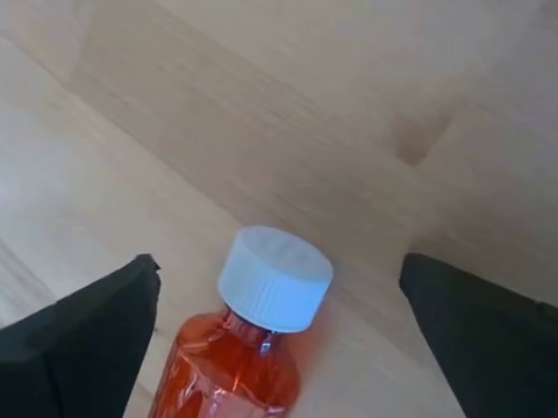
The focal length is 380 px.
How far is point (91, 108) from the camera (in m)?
0.125
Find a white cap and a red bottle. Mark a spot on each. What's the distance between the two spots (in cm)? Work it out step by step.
White cap: at (276, 278), depth ≈ 9.4 cm
Red bottle: at (229, 379), depth ≈ 9.9 cm
Offset across the image ≈ 3.0 cm
Depth offset = 9.9 - 9.4 = 0.5 cm
Total distance = sqrt(offset across the image^2 + depth offset^2) = sqrt(3.0^2 + 0.5^2) = 3.0 cm
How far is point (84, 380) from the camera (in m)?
0.061
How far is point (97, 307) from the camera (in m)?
0.069
